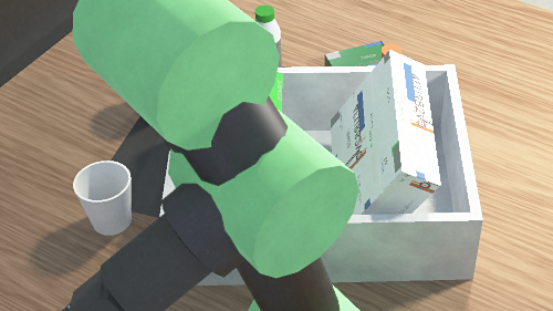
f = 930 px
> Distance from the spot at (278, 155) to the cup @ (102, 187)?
about 68 centimeters
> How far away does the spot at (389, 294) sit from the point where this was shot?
about 121 centimeters
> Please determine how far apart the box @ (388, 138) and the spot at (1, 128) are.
about 64 centimeters
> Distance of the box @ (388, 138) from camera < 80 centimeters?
no
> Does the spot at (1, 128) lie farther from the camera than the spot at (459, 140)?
yes
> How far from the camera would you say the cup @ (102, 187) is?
about 131 centimeters
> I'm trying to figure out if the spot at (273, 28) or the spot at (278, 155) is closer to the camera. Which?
the spot at (278, 155)
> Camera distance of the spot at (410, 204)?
about 115 centimeters
